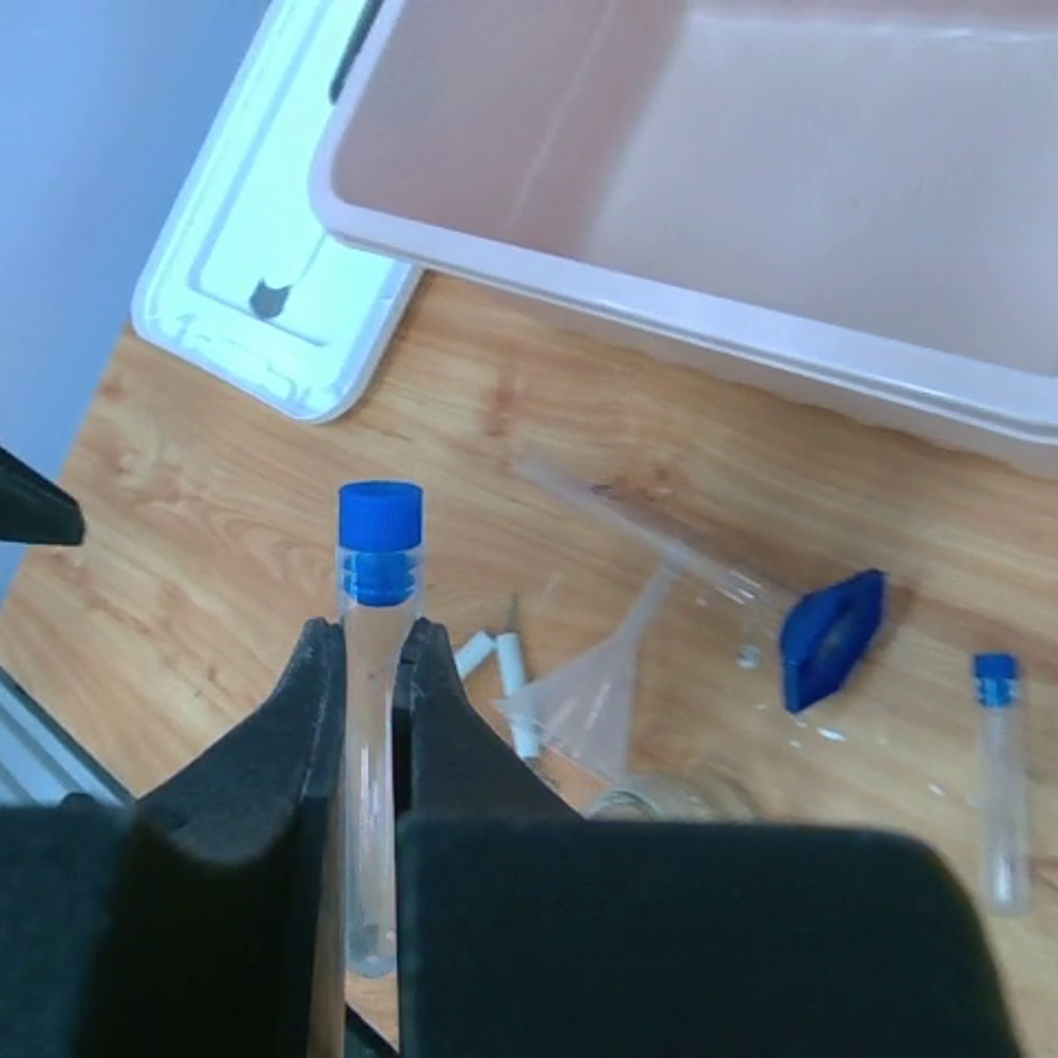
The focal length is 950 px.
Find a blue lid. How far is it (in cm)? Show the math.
Pixel: (832, 627)
Endpoints: (785, 693), (872, 568)
Size in pixels = √((872 - 785)² + (693 - 568)²) = 152 px
Actual size ≈ 5.2 cm
Distance = focal length × actual size / size in pixels = 950 × 5.2 / 152 = 32.5 cm
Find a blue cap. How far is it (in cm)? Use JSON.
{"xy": [992, 666], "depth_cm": 31.7}
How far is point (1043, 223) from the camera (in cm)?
34.5
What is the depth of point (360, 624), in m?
0.137
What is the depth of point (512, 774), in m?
0.087
